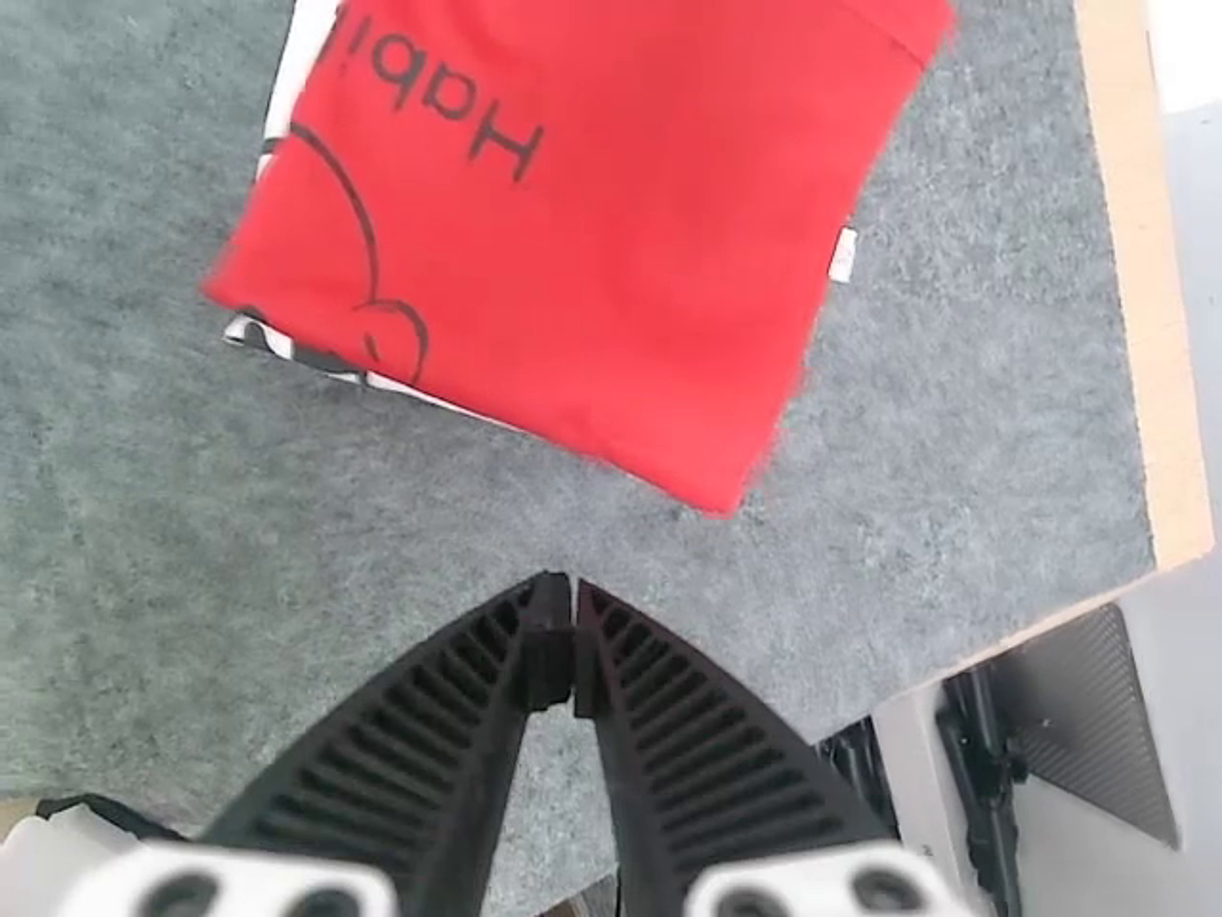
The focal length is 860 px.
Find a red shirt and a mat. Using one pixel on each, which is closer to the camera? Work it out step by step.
Red shirt: at (594, 213), depth ≈ 23.3 cm
Mat: at (230, 535), depth ≈ 26.3 cm
Comparison: 23.3 < 26.3
Answer: red shirt
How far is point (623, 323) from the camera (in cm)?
22.8
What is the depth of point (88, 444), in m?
0.249
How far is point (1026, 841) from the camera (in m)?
1.051
